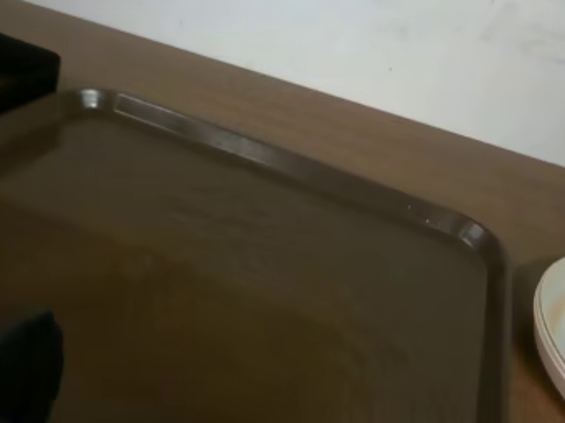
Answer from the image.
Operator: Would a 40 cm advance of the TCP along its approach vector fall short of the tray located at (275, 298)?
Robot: no
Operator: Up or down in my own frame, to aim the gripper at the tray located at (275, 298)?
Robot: down
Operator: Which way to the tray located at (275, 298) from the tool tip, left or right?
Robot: left
